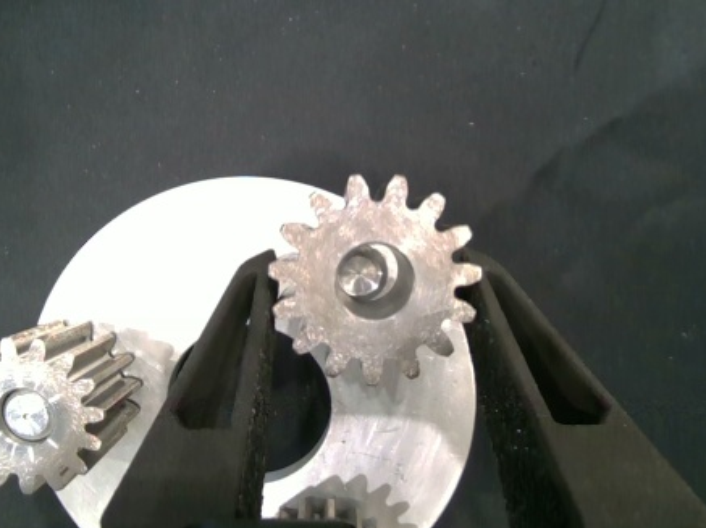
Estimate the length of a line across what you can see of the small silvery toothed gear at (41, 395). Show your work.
True span ≈ 4.0 cm
Edge pixels: (20, 332), (69, 479)
Apparent span = √((69 - 20)² + (479 - 332)²) = 155 px
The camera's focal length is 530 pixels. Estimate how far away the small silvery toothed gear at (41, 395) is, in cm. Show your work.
Depth = focal length × true span / apparent span = 530 × 4.0 / 155 = 13.7 cm
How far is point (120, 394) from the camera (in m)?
0.146
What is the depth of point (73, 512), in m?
0.164
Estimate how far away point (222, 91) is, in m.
0.155
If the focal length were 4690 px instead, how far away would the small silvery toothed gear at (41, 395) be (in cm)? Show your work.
Depth = focal length × true span / apparent span = 4690 × 4.0 / 155 = 121.0 cm
